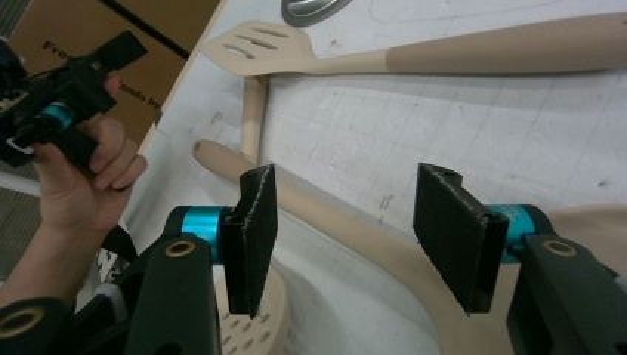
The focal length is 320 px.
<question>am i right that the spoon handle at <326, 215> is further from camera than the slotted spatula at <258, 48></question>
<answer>no</answer>
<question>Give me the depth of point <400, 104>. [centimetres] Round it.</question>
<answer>18 cm</answer>
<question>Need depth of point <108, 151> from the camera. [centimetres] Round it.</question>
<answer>29 cm</answer>
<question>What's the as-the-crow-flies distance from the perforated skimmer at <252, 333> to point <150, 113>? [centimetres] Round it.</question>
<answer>185 cm</answer>
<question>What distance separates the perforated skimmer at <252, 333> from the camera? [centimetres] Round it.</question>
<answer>16 cm</answer>
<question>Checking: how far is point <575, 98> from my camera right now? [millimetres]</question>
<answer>124 mm</answer>
